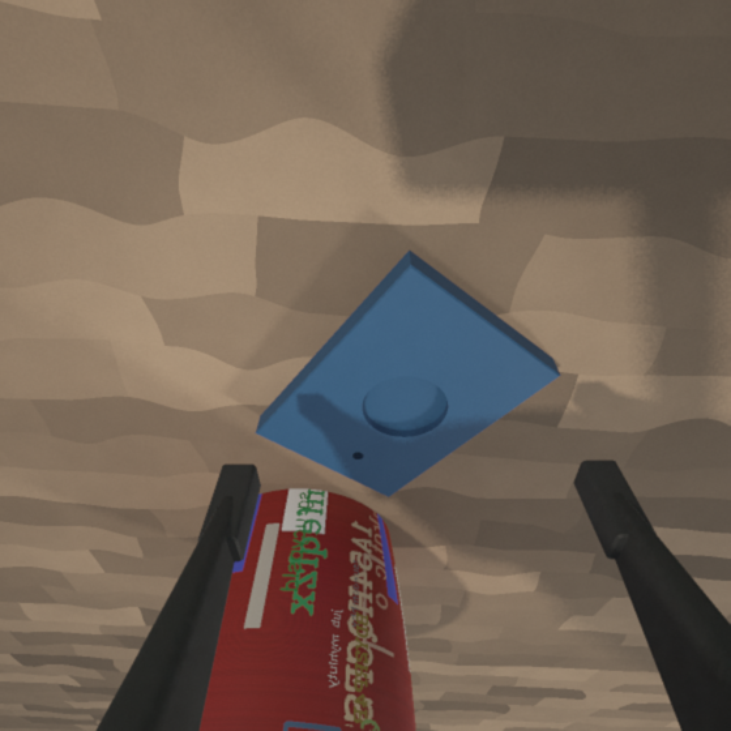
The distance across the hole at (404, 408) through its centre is 3 centimetres.
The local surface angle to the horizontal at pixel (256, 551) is 83 degrees.
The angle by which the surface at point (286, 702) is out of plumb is 2 degrees.
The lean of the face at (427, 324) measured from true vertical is 90 degrees.
